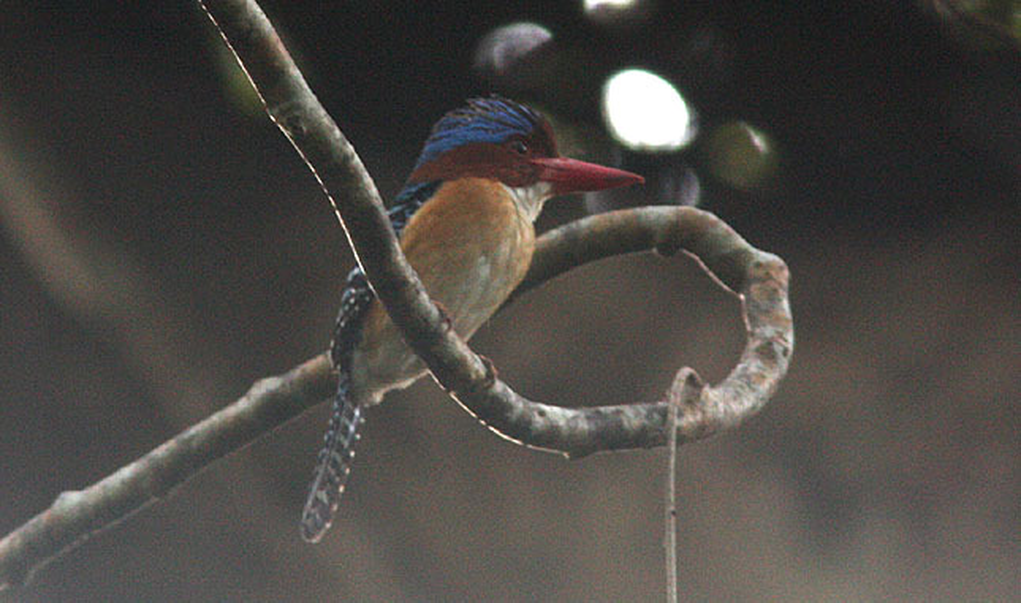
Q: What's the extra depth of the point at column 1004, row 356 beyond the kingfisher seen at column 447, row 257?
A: Just about 14.2 cm.
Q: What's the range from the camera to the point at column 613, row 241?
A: It's 62.8 cm away.
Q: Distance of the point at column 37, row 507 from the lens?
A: Looks like 59.1 cm.
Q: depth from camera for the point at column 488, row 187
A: 61.3 cm, roughly.
